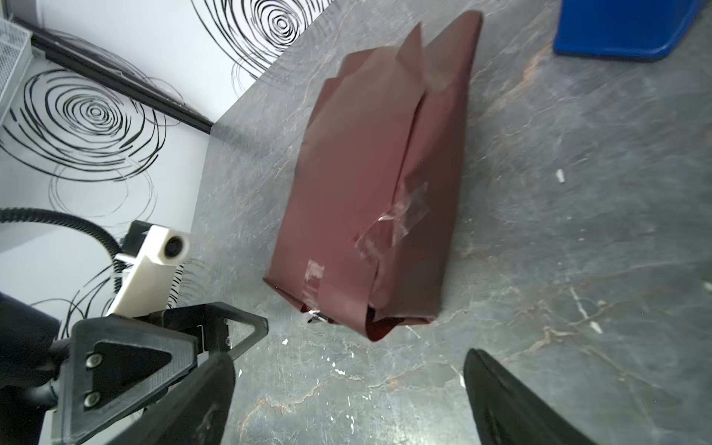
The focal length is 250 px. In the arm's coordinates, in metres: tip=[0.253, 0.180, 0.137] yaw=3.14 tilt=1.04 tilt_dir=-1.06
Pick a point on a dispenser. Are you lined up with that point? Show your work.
Dispenser: pixel (623, 27)
Where the gripper would land if lowered straight down: (459, 348)
Offset right in the image ≈ 0.130 m
Offset up in the image ≈ 0.163 m
Image right, in the arm's axes = (cos(yaw), sin(yaw)) = (cos(3.14), sin(3.14)) = (-1.000, 0.002)
Image up, in the arm's axes = (-sin(yaw), cos(yaw)) = (-0.002, -1.000)
Move = offset right × image right + offset up × image up = 0.130 × (-1.000, 0.002) + 0.163 × (-0.002, -1.000) = (-0.130, -0.163) m
Target = tip + move = (0.253, 0.180) + (-0.130, -0.163) = (0.123, 0.017) m
Distance to move = √((-0.130)² + (-0.163)²) = 0.208 m
Lined up (within 0.02 m)? 0.208 ≥ 0.02, so no
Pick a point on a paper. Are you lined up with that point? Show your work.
Paper: pixel (370, 192)
Where the gripper would land if lowered straight down: (459, 348)
Offset right in the image ≈ -0.015 m
Offset up in the image ≈ 0.091 m
Image right, in the arm's axes = (cos(yaw), sin(yaw)) = (cos(3.14), sin(3.14)) = (-1.000, 0.002)
Image up, in the arm's axes = (-sin(yaw), cos(yaw)) = (-0.002, -1.000)
Move = offset right × image right + offset up × image up = -0.015 × (-1.000, 0.002) + 0.091 × (-0.002, -1.000) = (0.015, -0.091) m
Target = tip + move = (0.253, 0.180) + (0.015, -0.091) = (0.268, 0.089) m
Distance to move = √(0.015² + (-0.091)²) = 0.092 m
Lined up (within 0.02 m)? 0.092 ≥ 0.02, so no
